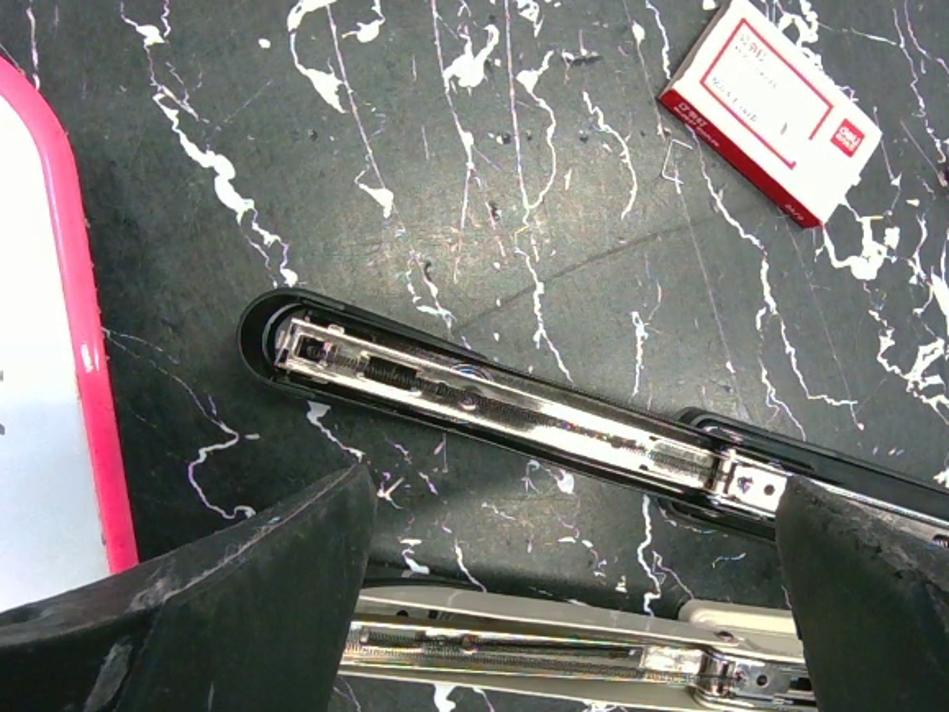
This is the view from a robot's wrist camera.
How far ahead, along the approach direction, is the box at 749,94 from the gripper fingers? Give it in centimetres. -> Roughly 13.6 centimetres.
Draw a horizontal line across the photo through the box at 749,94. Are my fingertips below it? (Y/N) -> Y.
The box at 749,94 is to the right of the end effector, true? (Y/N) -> Y.
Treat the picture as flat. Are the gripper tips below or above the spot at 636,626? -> Above.
